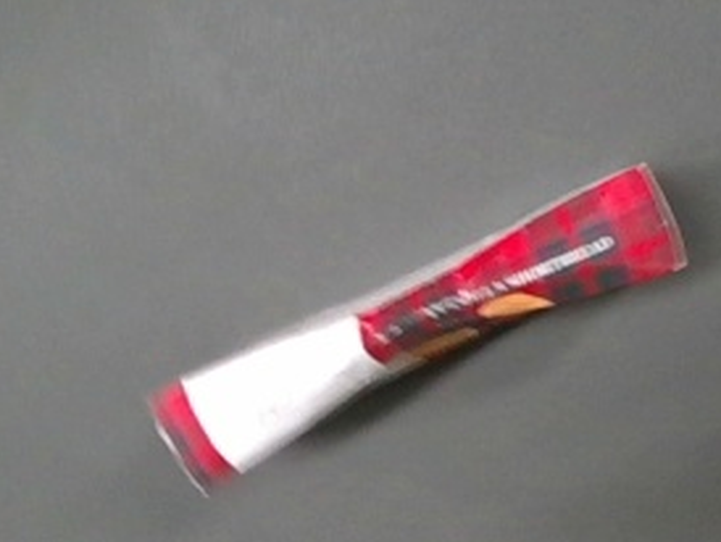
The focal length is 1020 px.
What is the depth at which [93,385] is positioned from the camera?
1.664 feet

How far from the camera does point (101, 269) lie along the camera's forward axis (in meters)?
0.50

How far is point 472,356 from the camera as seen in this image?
47.1 centimetres

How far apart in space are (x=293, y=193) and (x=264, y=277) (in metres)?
0.04

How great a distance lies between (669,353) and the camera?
45.5 cm

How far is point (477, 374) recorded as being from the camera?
0.47m

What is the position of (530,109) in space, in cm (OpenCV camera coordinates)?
(7.6, -7.1, 45.9)

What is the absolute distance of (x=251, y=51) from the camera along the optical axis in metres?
0.48

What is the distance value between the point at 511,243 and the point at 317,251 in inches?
5.26

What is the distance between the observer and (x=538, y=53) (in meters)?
0.46

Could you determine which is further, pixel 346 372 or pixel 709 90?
pixel 709 90

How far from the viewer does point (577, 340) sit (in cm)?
46.3

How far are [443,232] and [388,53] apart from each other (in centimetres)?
8.2

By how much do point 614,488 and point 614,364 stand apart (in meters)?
0.06

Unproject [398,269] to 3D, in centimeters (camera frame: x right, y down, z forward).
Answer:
(1.8, 0.0, 47.4)

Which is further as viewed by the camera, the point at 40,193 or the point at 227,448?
the point at 40,193

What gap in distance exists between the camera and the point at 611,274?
0.36 metres

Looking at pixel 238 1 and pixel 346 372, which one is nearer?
pixel 346 372

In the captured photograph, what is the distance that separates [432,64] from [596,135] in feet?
0.26

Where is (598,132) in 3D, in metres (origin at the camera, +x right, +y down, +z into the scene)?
(0.106, -0.061, 0.454)

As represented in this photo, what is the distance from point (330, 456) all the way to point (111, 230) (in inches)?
5.75

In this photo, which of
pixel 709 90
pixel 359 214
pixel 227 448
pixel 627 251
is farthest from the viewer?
pixel 359 214

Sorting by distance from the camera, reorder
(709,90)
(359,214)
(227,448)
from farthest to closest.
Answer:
(359,214) → (709,90) → (227,448)
